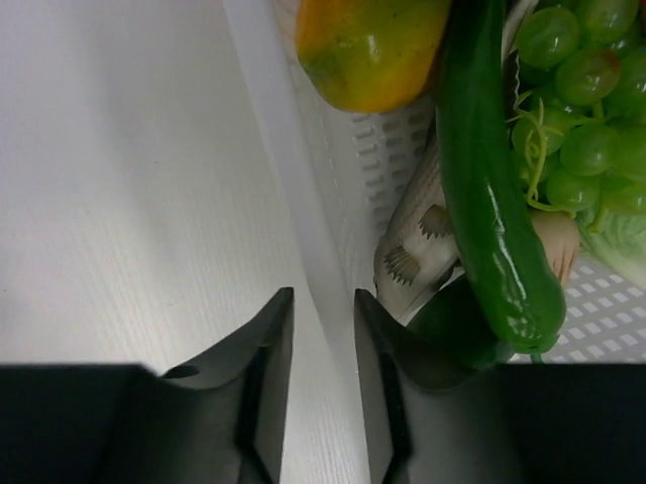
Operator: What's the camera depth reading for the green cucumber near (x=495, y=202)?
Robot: 12.9 centimetres.
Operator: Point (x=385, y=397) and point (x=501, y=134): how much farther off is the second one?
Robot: 6.0 centimetres.
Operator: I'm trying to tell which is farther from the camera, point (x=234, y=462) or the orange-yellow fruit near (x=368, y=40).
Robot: The orange-yellow fruit near (x=368, y=40).
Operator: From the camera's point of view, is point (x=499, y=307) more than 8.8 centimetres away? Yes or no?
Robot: Yes.
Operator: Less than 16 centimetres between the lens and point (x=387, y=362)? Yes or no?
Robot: Yes.
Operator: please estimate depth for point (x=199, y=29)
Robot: 20.0 centimetres.
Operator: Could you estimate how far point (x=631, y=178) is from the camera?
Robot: 14.9 centimetres.
